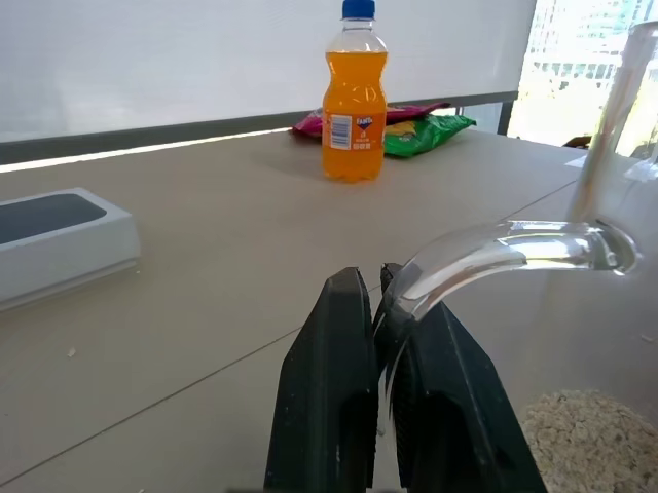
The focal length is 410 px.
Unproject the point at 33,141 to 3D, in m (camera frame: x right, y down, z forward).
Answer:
(-0.381, -0.139, 0.513)

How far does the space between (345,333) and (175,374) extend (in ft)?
0.433

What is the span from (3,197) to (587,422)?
0.457 meters

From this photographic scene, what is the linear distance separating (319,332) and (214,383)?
11.8cm

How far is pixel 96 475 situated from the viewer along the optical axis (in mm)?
131

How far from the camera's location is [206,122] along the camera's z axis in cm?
65.4

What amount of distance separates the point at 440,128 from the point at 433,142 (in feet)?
0.099

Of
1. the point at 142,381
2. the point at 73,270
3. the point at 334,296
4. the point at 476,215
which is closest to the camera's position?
the point at 334,296

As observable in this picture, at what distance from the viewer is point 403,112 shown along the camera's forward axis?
1.796ft

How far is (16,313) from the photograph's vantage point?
208 mm

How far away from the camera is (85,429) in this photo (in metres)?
0.148

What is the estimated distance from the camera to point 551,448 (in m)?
0.132

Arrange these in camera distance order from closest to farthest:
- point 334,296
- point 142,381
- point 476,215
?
point 334,296 < point 142,381 < point 476,215

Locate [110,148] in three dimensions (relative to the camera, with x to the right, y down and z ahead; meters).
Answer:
(-0.310, -0.143, 0.567)

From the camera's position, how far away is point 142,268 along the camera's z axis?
25.5 centimetres

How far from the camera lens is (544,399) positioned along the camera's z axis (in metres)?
0.154

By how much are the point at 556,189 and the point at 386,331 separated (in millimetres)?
423

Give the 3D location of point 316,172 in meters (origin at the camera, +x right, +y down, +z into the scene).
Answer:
(-0.015, -0.086, 0.454)

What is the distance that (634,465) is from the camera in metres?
0.127

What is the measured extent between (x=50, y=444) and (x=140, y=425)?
30 mm

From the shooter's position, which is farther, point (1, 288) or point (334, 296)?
point (1, 288)

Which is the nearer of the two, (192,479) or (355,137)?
(192,479)

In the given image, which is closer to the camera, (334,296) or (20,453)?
(334,296)
